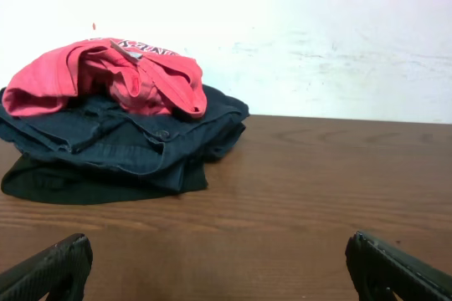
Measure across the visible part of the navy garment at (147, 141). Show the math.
Actual span ≈ 29.9 cm
Opposite edges: (22, 152), (240, 134)
Span in the image = √((240 − 22)² + (152 − 134)²) = 219 px
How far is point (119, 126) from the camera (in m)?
0.318
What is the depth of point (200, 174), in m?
0.379
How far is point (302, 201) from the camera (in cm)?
37.9
